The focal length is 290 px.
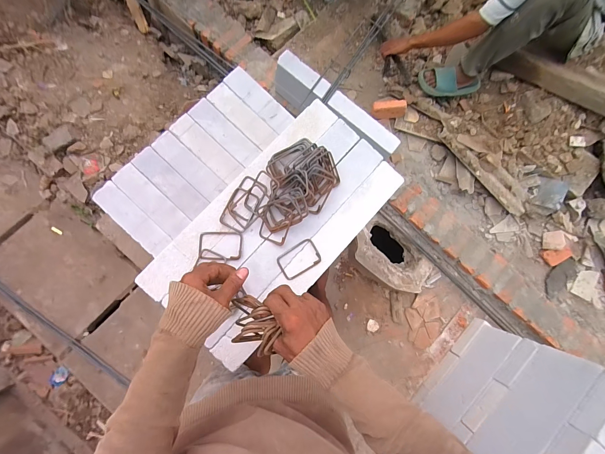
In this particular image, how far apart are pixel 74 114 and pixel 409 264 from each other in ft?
5.510

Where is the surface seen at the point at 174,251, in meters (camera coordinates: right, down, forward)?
(-0.281, 0.054, 0.635)

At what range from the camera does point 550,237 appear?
136.3 cm

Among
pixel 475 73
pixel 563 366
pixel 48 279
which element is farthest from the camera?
pixel 48 279

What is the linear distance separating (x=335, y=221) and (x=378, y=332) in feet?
2.738

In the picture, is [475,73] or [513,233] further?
[513,233]

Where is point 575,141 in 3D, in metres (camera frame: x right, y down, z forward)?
(1.230, -0.384, 1.295)

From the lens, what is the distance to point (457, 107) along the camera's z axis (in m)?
1.374

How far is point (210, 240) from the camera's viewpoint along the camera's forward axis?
0.646m

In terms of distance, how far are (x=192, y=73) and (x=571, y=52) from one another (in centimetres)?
167.3

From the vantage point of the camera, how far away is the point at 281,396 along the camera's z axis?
51.9 cm

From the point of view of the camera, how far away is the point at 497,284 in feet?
4.275

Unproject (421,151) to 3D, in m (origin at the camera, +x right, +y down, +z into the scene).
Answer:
(0.574, -0.363, 1.391)

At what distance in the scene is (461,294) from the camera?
1344 millimetres

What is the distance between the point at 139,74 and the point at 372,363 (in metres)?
1.695

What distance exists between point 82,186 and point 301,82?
1.061m

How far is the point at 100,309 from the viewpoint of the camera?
1.364m

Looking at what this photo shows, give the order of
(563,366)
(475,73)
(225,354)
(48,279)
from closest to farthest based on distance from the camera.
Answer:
(225,354) → (563,366) → (475,73) → (48,279)

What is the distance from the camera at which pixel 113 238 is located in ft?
4.086

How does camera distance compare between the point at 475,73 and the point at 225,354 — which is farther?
the point at 475,73

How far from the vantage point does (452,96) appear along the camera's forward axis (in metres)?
1.348

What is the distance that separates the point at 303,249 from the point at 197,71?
1273 millimetres
